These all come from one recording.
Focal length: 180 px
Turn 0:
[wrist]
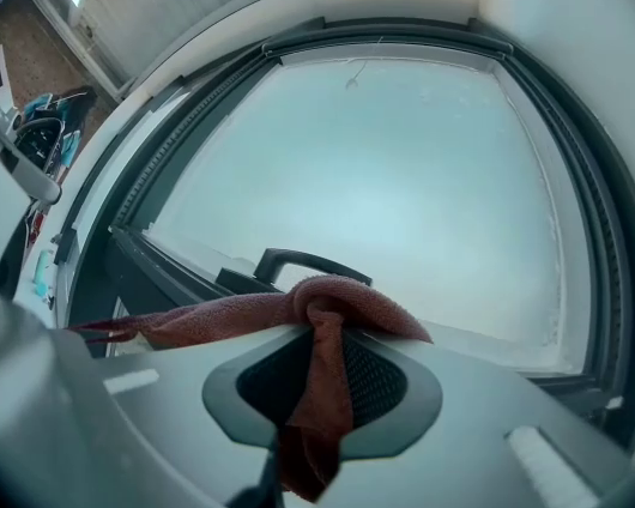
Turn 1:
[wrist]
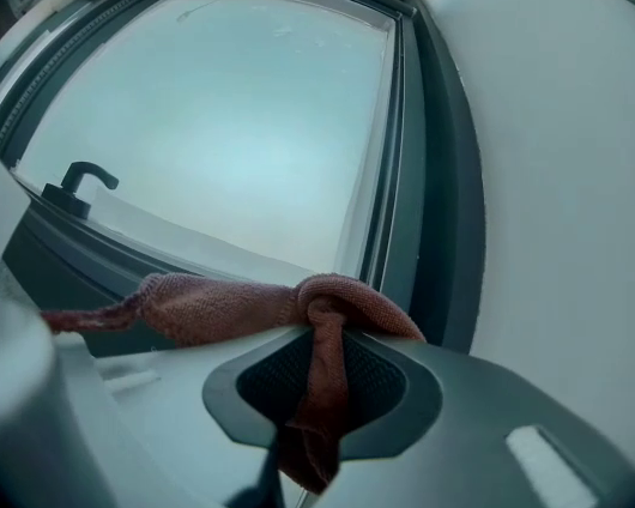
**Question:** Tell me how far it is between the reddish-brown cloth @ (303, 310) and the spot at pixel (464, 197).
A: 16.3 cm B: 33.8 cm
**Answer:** A

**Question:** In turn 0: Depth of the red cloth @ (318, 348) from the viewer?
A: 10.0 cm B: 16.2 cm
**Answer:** A

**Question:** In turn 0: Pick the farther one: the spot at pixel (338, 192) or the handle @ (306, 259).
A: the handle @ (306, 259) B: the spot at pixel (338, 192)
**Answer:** B

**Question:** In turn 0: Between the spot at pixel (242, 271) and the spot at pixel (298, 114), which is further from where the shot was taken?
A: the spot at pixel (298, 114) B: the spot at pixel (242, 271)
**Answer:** A

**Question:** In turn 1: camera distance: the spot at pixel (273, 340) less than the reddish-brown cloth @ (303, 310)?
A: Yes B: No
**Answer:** A

